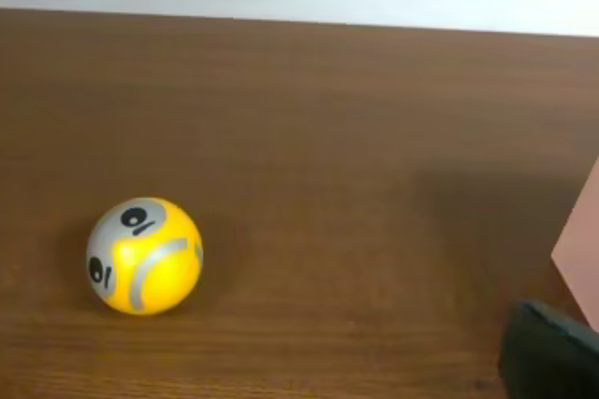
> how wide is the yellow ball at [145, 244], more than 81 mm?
No.
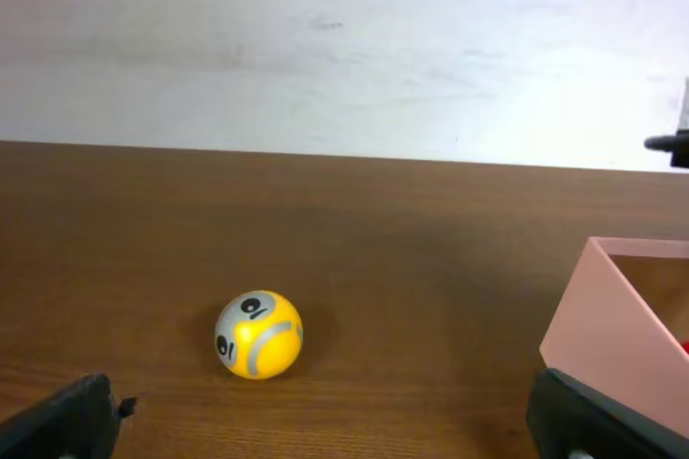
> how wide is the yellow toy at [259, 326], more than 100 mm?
No.
